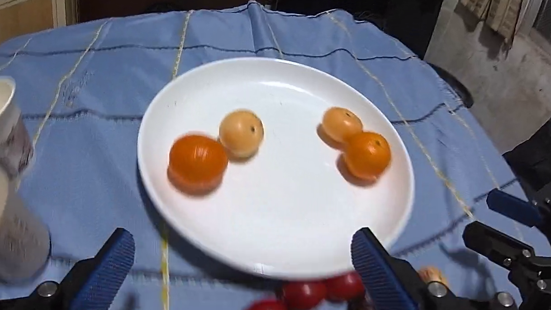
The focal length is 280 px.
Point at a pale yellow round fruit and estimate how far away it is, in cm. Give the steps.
Location: (239, 130)
Edges: (227, 115), (256, 151)
Span in the image = √((256 - 227)² + (151 - 115)²) = 46 px
Real span ≈ 4.0 cm
Depth = focal length × real span / span in the image = 280 × 4.0 / 46 = 24.3 cm
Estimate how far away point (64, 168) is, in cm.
22.6
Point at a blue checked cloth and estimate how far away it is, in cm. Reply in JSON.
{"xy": [88, 81], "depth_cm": 31.8}
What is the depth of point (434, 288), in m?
0.062
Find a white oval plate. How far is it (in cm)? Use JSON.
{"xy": [282, 216], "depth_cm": 22.1}
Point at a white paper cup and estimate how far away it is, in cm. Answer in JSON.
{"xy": [8, 144], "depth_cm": 17.7}
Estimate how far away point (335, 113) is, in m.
0.269
